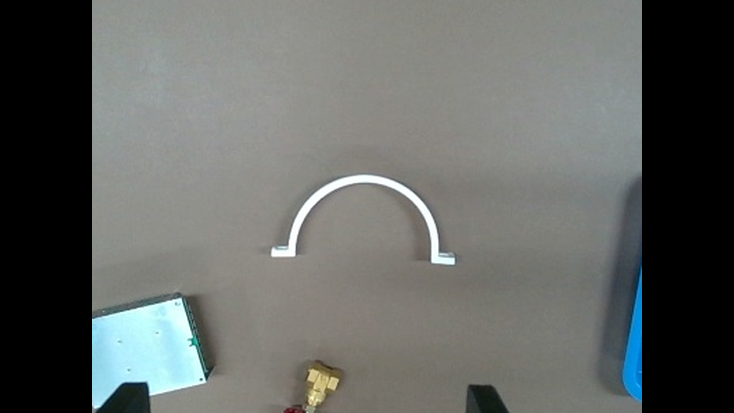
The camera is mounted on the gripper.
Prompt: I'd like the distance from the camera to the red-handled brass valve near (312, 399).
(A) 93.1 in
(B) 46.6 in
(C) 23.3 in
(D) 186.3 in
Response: C

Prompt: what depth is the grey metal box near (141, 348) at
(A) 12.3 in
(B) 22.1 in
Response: B

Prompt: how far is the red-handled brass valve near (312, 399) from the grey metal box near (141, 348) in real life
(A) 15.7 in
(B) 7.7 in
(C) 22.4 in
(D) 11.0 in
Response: B

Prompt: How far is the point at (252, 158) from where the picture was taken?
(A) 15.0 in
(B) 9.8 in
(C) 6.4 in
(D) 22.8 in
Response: D

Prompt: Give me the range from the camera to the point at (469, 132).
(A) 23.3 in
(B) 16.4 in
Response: A

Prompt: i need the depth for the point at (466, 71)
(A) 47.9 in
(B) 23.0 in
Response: B

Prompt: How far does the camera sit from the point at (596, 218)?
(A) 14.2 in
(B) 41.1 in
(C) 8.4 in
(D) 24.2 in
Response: D

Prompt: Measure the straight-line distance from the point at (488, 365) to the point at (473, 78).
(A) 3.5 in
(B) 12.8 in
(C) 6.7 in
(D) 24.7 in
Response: B

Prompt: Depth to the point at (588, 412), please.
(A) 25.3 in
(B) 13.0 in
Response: A

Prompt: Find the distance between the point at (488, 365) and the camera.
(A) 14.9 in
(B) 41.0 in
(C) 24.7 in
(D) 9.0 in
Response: C

